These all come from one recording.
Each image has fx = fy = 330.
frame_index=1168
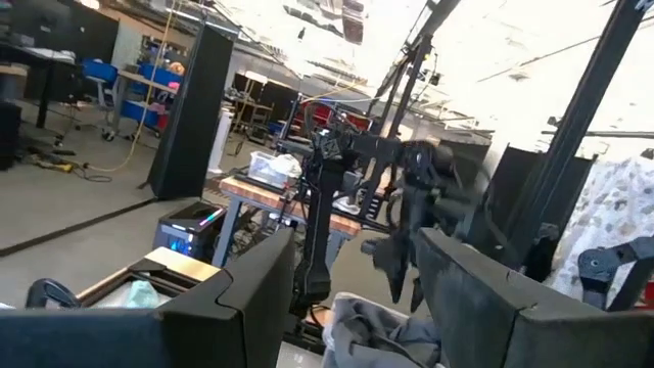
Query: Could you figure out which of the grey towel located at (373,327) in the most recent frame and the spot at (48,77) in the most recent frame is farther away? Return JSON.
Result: {"estimate": "spot at (48,77) in the most recent frame"}
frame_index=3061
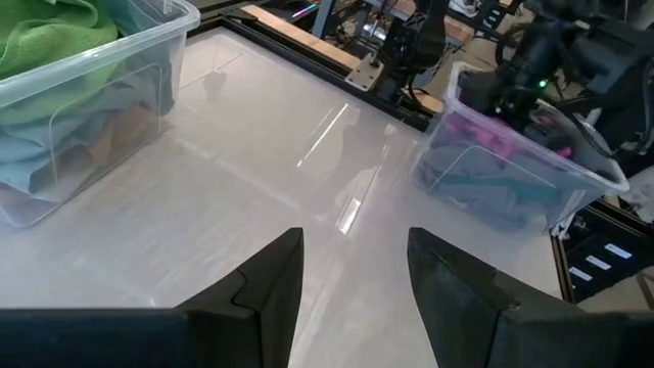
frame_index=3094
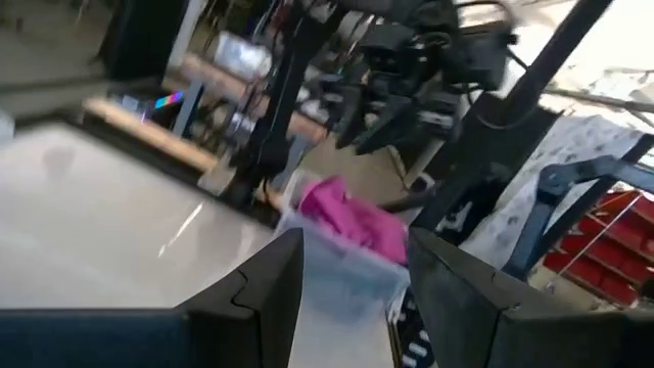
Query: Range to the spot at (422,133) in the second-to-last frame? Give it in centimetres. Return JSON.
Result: {"estimate_cm": 64}
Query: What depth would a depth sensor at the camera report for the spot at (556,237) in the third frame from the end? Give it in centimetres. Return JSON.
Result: {"estimate_cm": 258}
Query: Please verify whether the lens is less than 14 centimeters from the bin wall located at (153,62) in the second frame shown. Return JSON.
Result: {"estimate": false}
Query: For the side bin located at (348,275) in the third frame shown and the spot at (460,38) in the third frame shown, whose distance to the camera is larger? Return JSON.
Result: {"estimate": "side bin located at (348,275) in the third frame shown"}
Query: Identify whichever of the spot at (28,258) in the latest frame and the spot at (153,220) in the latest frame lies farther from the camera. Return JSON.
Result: {"estimate": "spot at (153,220) in the latest frame"}
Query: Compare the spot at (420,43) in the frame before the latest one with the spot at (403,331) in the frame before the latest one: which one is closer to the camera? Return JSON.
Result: {"estimate": "spot at (403,331) in the frame before the latest one"}
